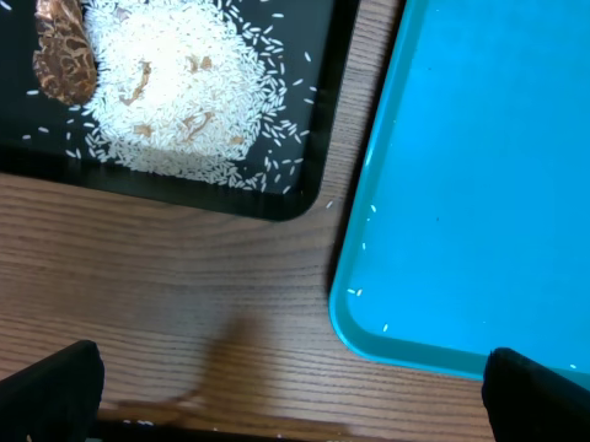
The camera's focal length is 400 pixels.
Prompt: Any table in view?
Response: yes

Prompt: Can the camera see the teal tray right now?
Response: yes

